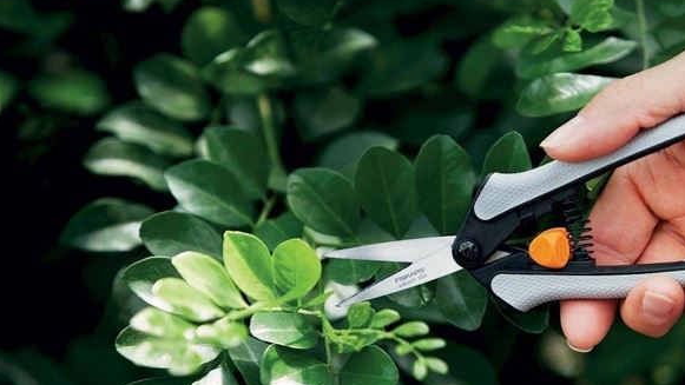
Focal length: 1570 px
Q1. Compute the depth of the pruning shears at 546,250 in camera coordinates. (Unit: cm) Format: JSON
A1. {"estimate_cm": 57.4}

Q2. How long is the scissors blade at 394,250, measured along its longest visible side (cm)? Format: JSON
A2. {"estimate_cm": 4.7}

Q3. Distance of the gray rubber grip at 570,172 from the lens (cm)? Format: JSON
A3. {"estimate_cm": 56.9}

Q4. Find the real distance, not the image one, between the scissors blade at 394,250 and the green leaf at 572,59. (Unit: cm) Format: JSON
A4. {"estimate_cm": 9.8}

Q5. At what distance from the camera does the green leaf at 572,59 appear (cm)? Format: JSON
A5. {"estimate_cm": 58.5}

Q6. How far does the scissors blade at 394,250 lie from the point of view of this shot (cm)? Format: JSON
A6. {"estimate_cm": 57.5}

